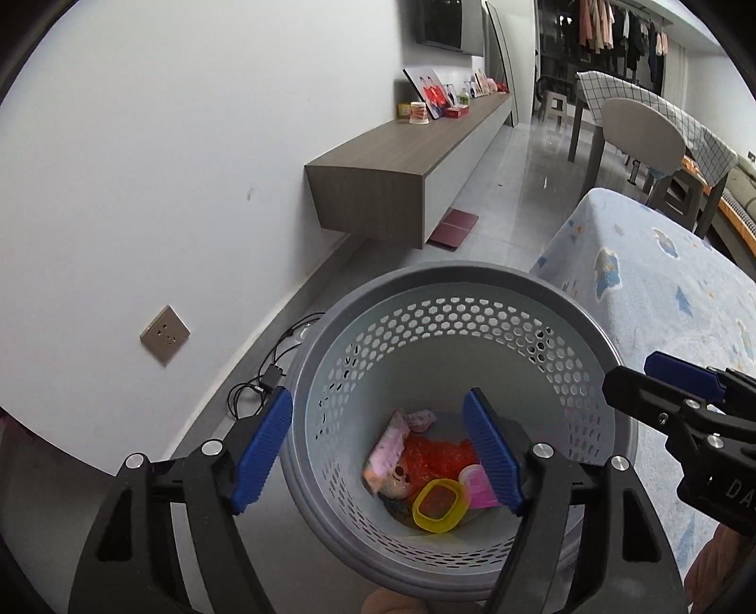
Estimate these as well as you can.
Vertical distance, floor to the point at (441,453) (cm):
24.8
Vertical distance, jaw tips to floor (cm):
49.9
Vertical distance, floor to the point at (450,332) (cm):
37.0
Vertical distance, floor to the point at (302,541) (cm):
0.0
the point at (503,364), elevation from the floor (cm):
34.2
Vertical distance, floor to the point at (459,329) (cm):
37.5
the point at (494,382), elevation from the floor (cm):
31.4
